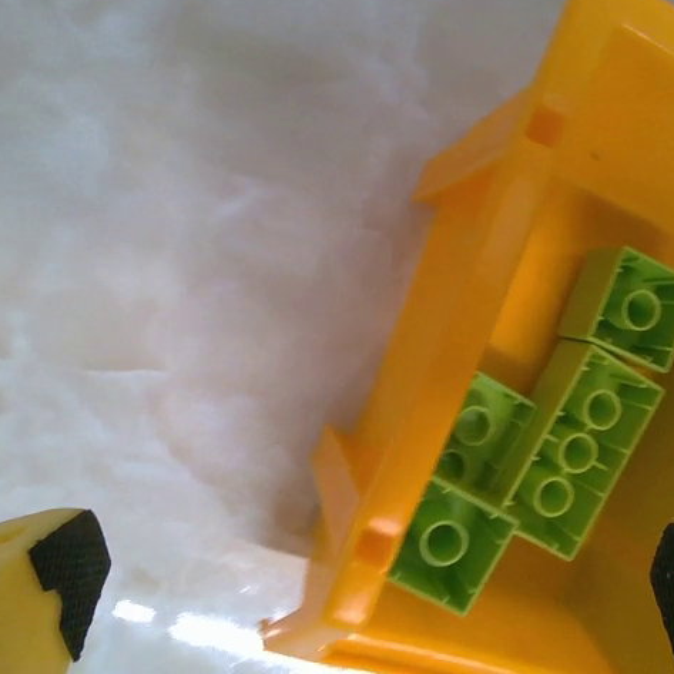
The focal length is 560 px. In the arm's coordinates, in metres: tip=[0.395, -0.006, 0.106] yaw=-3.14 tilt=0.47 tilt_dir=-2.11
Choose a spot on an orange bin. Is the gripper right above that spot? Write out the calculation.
Orange bin: pixel (653, 138)
Going straight down, the gripper lands at: (356, 508)
Offset right in the picture: about 0.085 m
Offset up in the picture: about 0.084 m
Picture right, in the arm's axes = (cos(yaw), sin(yaw)) = (cos(-3.14), sin(-3.14)) = (-1.000, -0.002)
Picture up, in the arm's axes = (-sin(yaw), cos(yaw)) = (0.002, -1.000)
Move = offset right * picture right + offset up * picture up = 0.085 * (-1.000, -0.002) + 0.084 * (0.002, -1.000) = (-0.085, -0.084) m
Goal = tip + move = (0.395, -0.006) + (-0.085, -0.084) = (0.310, -0.090) m
Distance to move = sqrt((-0.085)^2 + (-0.084)^2) = 0.120 m
Lined up (within 0.02 m)? 0.120 >= 0.02, so no
